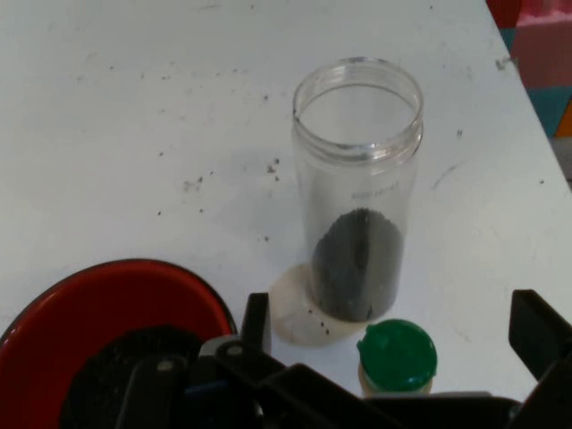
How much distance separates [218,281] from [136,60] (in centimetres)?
29.5

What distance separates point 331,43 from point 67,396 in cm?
41.2

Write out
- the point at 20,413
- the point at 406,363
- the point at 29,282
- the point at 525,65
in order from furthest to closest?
1. the point at 525,65
2. the point at 29,282
3. the point at 20,413
4. the point at 406,363

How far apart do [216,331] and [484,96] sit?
0.33 metres

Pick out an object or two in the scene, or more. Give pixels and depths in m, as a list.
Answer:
- jar [357, 205]: 0.271 m
- bowl [85, 291]: 0.356 m

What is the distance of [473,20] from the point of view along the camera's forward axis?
0.56 m

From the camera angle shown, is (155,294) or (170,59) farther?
(170,59)

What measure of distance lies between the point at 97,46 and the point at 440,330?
0.47 metres

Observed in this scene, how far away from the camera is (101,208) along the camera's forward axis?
1.529 feet

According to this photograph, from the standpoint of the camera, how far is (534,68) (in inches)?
40.20

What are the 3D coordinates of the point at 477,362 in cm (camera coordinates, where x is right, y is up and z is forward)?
(12.5, -9.6, 35.5)

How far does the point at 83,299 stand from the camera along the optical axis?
1.176ft

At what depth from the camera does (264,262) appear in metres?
0.42

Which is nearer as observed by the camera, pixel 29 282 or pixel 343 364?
pixel 343 364

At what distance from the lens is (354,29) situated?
0.58 m

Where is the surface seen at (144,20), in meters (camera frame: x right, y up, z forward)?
(-0.161, 0.224, 0.622)

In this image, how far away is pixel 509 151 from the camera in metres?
0.46

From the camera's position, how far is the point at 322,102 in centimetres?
27.3
